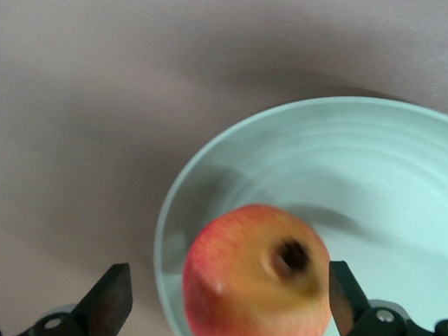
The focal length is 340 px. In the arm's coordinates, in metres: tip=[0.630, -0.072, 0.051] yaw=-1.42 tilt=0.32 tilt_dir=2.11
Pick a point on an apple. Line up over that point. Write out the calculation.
Apple: at (257, 280)
Spot straight below the gripper: (230, 268)
Offset right in the picture ≈ 0.015 m
Offset up in the picture ≈ 0.001 m
Picture right, in the arm's axes = (cos(yaw), sin(yaw)) = (cos(-1.42), sin(-1.42)) = (0.150, -0.989)
Picture up, in the arm's axes = (-sin(yaw), cos(yaw)) = (0.989, 0.150)
Move = offset right × picture right + offset up × picture up = 0.015 × (0.150, -0.989) + 0.001 × (0.989, 0.150) = (0.003, -0.015) m
Target = tip + move = (0.630, -0.072) + (0.003, -0.015) = (0.633, -0.087) m
Length of the move = √(0.003² + (-0.015)²) = 0.015 m
Lined up already (within 0.02 m)? 0.015 < 0.02, so yes
